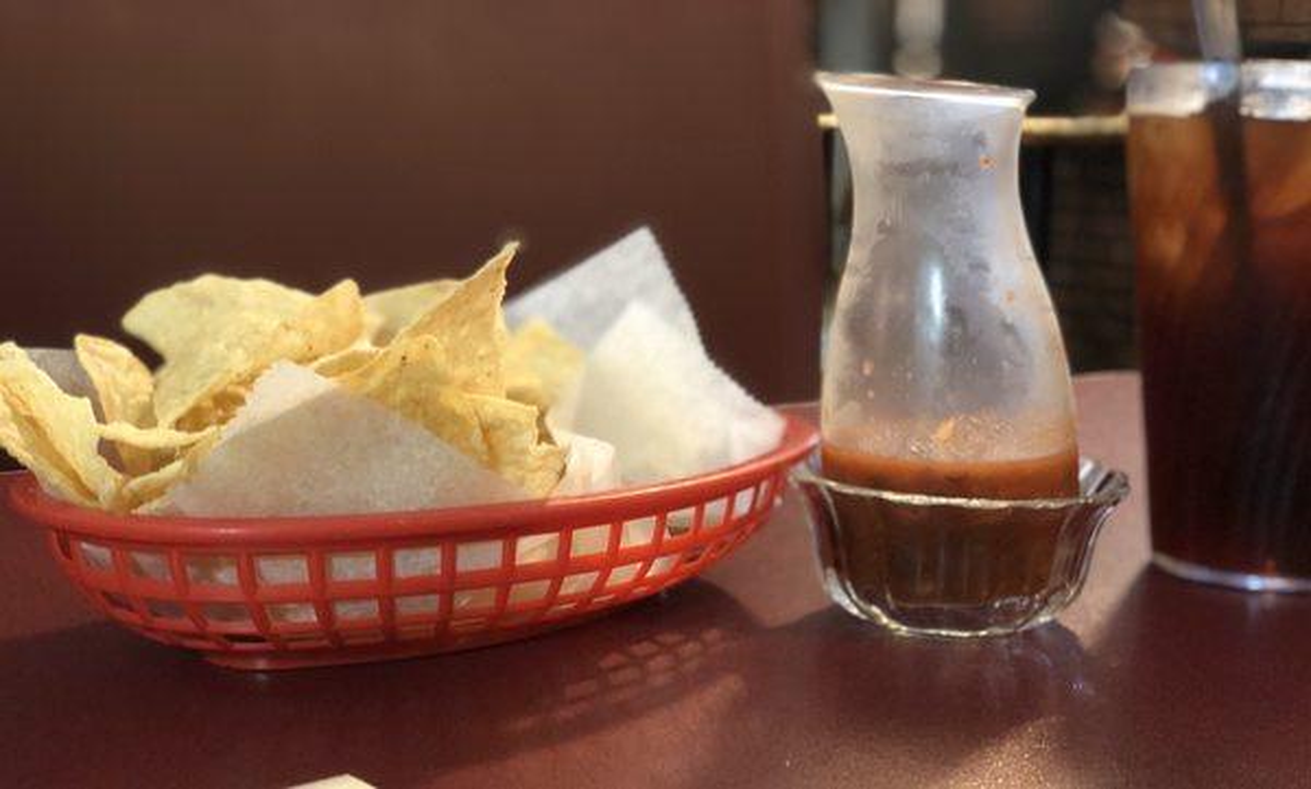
Prompt: In this picture, how far from the camera is the yellow tortilla chip at (464, 381)? [m]
Response: Approximately 0.718 m

Prompt: How much jaw opening does the glass carafe at (945, 377) require? [m]
Response: Approximately 0.070 m

Prompt: I'm curious how long the glass carafe at (945, 377) is. [m]
Response: Approximately 0.160 m

